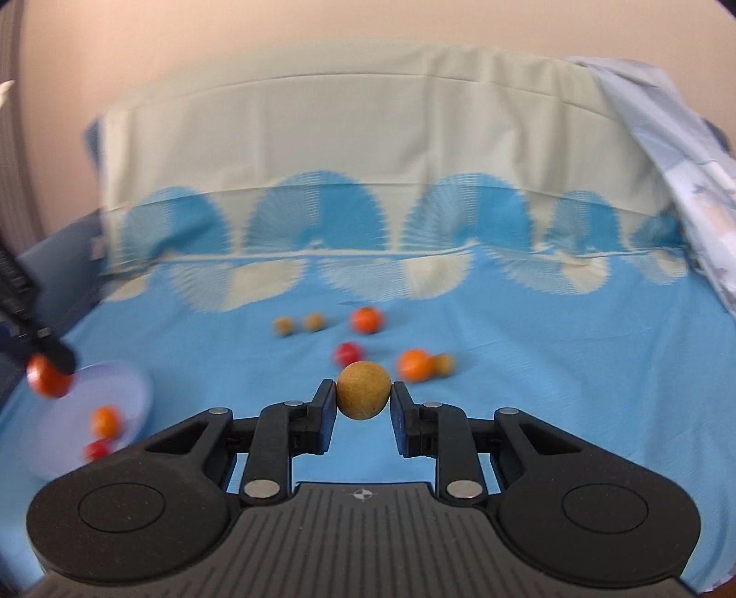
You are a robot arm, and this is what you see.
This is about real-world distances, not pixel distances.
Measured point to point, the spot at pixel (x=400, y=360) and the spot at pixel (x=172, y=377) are 28.5 cm apart.
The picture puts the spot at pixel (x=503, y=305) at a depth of 47.4 cm.
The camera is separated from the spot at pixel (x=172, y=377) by 38.2 cm.
